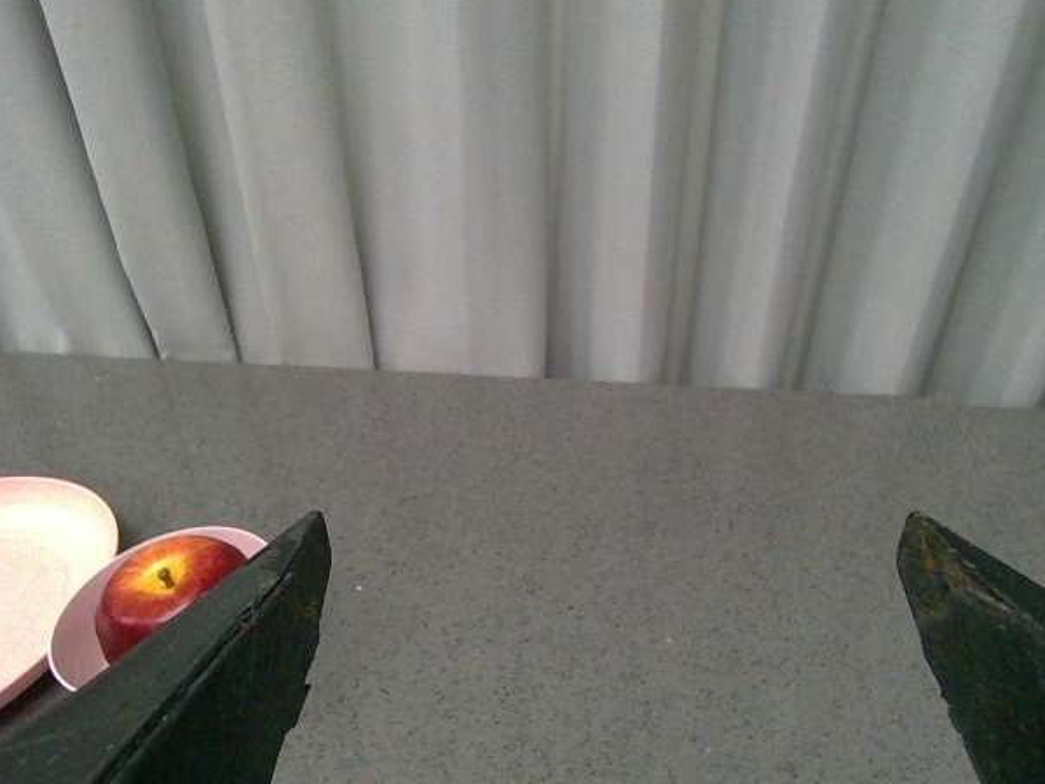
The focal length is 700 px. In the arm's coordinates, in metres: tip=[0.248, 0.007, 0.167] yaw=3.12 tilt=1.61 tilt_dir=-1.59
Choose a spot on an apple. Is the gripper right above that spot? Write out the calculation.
Apple: pixel (157, 585)
Going straight down, the gripper lands: below the picture
Offset right in the picture ≈ -0.205 m
Offset up in the picture ≈ 0.177 m
Picture right, in the arm's axes = (cos(yaw), sin(yaw)) = (cos(3.12), sin(3.12)) = (-1.000, 0.022)
Picture up, in the arm's axes = (-sin(yaw), cos(yaw)) = (-0.022, -1.000)
Move = offset right × picture right + offset up × picture up = -0.205 × (-1.000, 0.022) + 0.177 × (-0.022, -1.000) = (0.201, -0.182) m
New position = tip + move = (0.248, 0.007) + (0.201, -0.182) = (0.449, -0.175) m
Length of the move = √(0.201² + (-0.182)²) = 0.271 m
Lined up (within 0.02 m)? 0.271 ≥ 0.02, so no
